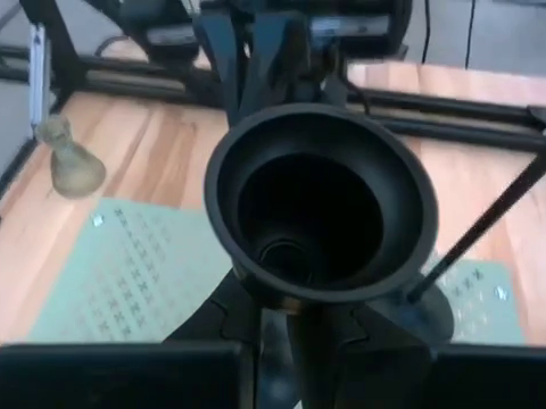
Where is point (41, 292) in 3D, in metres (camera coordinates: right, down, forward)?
(-0.251, 0.096, 0.375)

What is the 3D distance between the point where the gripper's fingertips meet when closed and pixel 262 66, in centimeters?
15.1

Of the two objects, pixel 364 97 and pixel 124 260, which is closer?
pixel 124 260

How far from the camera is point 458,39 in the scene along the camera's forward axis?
2366 mm

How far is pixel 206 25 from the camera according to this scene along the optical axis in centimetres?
23.4

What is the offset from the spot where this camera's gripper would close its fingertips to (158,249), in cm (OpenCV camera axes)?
(-8.5, 1.4, 15.7)

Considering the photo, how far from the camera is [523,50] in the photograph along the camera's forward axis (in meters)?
2.34

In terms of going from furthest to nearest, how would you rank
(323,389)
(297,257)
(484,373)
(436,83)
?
(436,83), (297,257), (323,389), (484,373)

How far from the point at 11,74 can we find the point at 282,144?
0.67 m

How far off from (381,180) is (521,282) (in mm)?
434

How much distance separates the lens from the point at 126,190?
1.505 ft

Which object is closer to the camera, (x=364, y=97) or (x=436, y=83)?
(x=364, y=97)

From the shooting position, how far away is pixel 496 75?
638 millimetres

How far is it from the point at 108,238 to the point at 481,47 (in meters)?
2.67

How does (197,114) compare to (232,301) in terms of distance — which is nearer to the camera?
(232,301)

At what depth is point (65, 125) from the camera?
15.68 inches

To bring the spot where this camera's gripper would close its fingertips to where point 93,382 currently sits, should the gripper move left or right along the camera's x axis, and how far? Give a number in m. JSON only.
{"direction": "left", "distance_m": 0.017}

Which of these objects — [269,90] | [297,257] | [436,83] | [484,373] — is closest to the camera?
[484,373]

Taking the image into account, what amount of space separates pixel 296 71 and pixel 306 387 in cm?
20.8

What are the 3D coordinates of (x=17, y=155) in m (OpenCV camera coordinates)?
(-0.354, -0.069, 0.478)

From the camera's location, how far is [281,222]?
0.10 metres

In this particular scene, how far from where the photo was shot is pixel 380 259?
0.256 ft

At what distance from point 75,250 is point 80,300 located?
0.04 metres

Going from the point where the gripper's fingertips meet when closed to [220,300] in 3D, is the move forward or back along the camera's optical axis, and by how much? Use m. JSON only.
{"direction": "back", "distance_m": 0.037}

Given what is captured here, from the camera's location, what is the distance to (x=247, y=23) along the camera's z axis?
9.09 inches

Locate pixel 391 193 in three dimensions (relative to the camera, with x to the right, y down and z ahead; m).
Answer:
(0.025, -0.002, 0.082)

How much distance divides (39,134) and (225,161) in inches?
16.45
